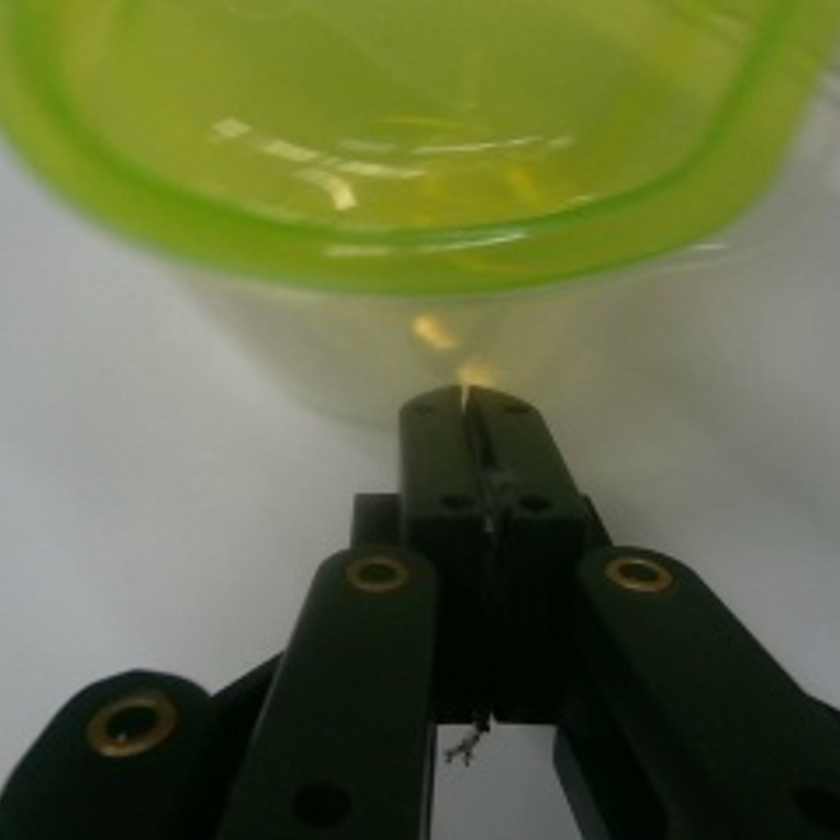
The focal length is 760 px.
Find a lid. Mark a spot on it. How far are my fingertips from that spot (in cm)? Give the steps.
Where the fingertips would meet: at (447, 463), depth ~ 11.2 cm
Lid: at (411, 148), depth ~ 15.5 cm
Forward = object depth - fingertip depth = 15.5 - 11.2 = 4.3 cm
Right of the fingertips ~ -0.4 cm
Down from the fingertips ~ -6.2 cm
Distance = sqrt(forward**2 + right**2 + down**2) = sqrt(4.3**2 + (-0.4)**2 + (-6.2)**2) = 7.6 cm
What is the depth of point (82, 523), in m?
0.13
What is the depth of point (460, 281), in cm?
12.5
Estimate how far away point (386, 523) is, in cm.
8.6
